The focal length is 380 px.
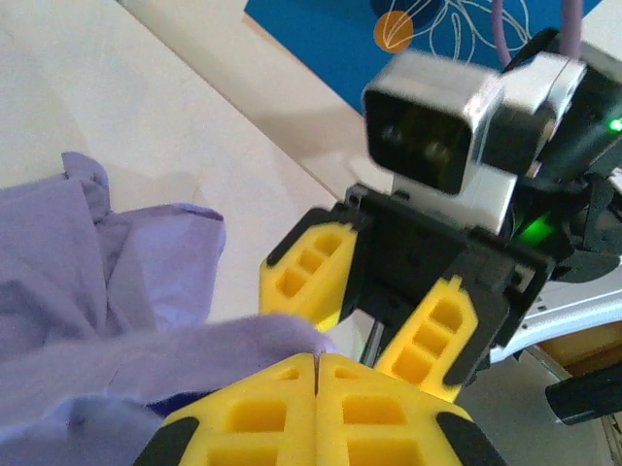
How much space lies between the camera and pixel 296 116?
712mm

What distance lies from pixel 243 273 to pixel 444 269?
343 mm

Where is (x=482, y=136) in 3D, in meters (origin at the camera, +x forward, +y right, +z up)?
(0.125, 0.056, 0.032)

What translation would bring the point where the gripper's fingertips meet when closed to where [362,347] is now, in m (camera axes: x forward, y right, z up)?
(0.420, 0.068, -0.119)

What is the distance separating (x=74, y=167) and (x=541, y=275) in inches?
15.89

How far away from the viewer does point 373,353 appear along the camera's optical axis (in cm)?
51.8

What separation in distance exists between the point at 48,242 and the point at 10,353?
3.47 inches

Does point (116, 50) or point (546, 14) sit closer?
point (546, 14)

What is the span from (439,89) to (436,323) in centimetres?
7.8

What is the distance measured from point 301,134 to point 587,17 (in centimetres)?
45.5

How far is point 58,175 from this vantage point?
378mm

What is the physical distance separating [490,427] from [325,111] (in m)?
0.575

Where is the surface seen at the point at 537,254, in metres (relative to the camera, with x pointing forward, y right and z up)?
(0.152, 0.091, -0.009)

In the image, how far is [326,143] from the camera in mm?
717

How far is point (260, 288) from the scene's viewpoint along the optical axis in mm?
149

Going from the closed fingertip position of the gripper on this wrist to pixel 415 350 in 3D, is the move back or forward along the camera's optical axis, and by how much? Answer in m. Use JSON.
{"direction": "forward", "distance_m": 0.032}

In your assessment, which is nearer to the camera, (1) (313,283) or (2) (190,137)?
(1) (313,283)

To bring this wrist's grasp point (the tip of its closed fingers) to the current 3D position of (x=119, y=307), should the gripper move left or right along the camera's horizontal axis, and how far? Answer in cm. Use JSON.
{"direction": "left", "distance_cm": 15.7}

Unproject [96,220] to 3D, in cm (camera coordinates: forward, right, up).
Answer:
(37.1, -21.0, 1.1)

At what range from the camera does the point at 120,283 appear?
32.1 centimetres

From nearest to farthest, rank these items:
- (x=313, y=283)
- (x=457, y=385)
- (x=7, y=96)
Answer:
(x=457, y=385) < (x=313, y=283) < (x=7, y=96)

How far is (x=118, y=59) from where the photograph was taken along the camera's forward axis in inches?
23.09

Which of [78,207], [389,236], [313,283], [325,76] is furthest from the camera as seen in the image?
[325,76]

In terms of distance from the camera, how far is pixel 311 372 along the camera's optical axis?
8.1cm

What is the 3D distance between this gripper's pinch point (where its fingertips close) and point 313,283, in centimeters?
5.7

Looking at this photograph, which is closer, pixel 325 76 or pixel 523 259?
pixel 523 259

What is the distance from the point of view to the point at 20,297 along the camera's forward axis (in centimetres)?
24.1
